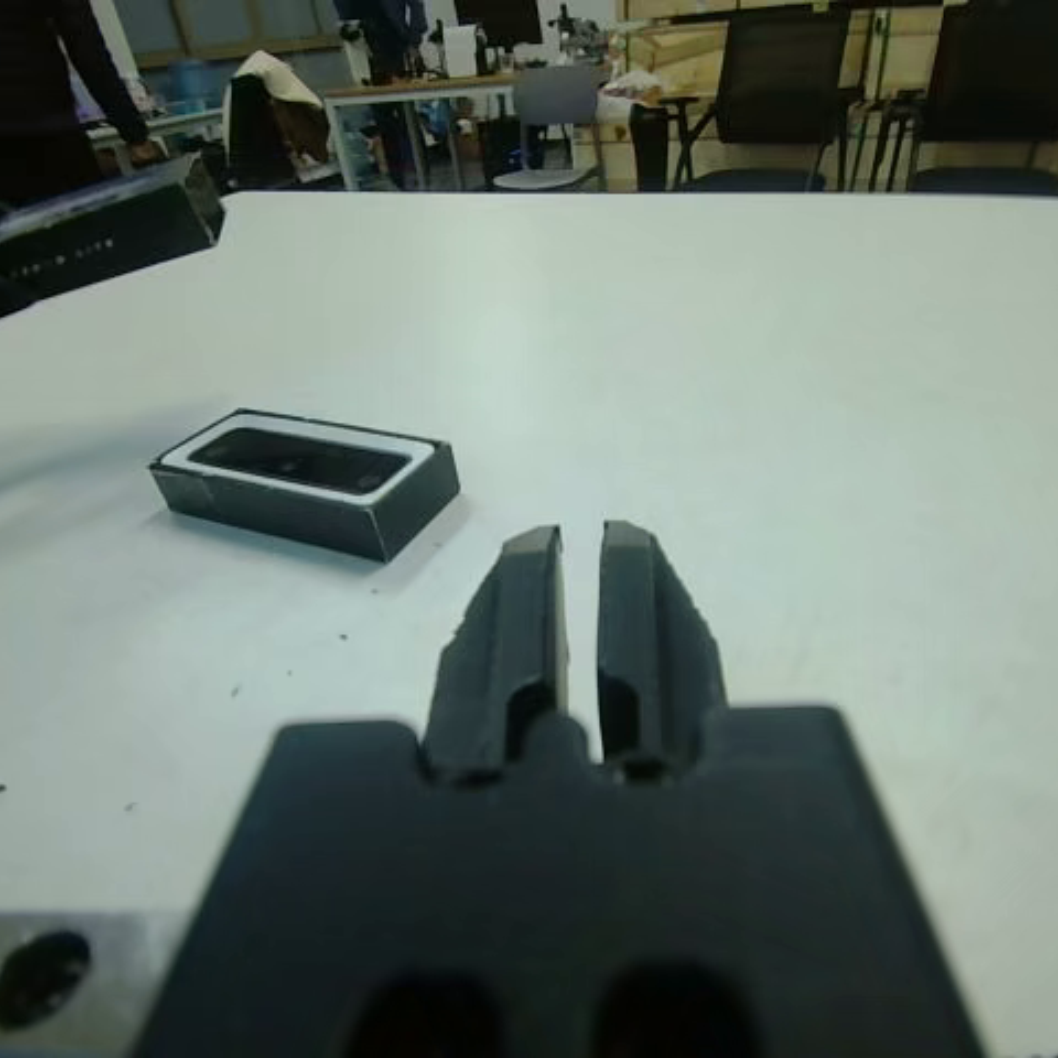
Roughly how long would you say the box at <351, 490> is in cm?
=> approx. 10.9 centimeters
